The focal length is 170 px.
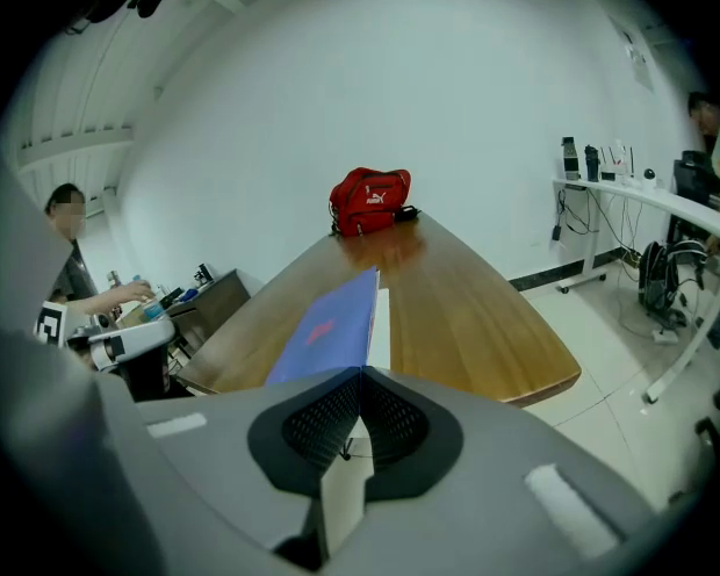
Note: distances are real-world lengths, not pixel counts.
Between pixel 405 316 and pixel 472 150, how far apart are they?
3.322 ft

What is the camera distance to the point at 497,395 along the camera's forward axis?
4.39 inches

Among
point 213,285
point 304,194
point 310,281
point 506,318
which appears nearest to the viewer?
point 506,318

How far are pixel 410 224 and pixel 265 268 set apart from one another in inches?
43.85

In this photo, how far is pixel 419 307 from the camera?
22.2cm

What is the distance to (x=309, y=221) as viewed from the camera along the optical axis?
1019 mm

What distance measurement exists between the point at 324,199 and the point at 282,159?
0.355 m

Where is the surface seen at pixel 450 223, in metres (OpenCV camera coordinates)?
(0.505, -0.362, 0.888)

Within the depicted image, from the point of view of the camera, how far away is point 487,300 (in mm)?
187

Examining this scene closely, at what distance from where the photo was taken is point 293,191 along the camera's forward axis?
3.066ft

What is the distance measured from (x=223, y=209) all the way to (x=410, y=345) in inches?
59.58

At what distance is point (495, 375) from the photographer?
11.5cm

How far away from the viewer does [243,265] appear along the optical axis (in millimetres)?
1272

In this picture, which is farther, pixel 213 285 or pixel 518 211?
pixel 213 285

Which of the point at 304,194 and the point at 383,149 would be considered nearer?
the point at 383,149

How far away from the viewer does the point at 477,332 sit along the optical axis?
0.157 m

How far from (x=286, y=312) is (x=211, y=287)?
4.022ft

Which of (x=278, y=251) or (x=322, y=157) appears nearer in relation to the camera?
(x=322, y=157)

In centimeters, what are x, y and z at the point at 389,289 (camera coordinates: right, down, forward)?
(4.8, 0.3, 28.3)

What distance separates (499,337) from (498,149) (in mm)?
1092

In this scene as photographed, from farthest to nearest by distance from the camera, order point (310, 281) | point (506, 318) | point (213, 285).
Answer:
point (213, 285)
point (310, 281)
point (506, 318)

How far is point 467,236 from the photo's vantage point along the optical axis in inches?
35.50

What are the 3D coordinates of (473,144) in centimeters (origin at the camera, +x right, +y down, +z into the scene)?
(57.7, -73.6, 65.0)
